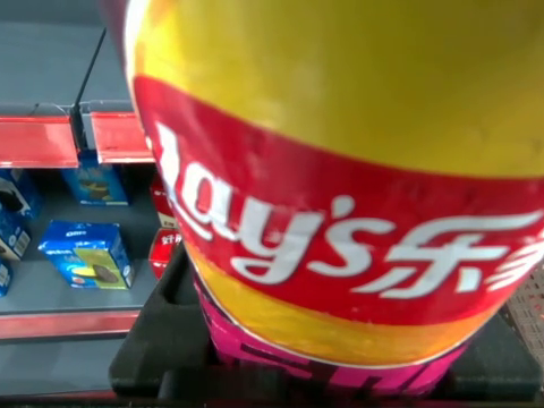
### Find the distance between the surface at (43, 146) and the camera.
Depth: 246 millimetres.

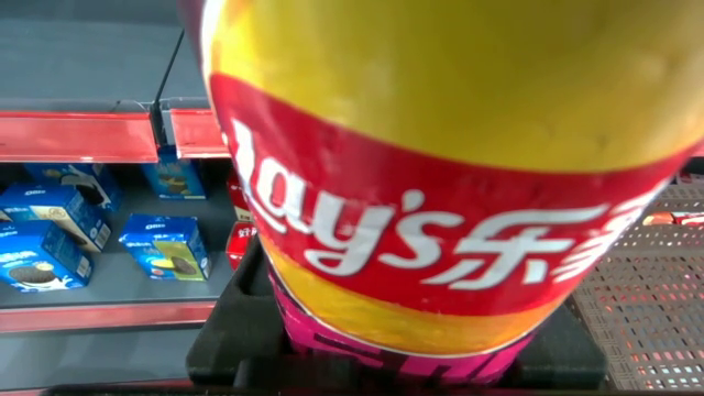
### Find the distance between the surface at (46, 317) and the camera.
Depth: 412 millimetres.

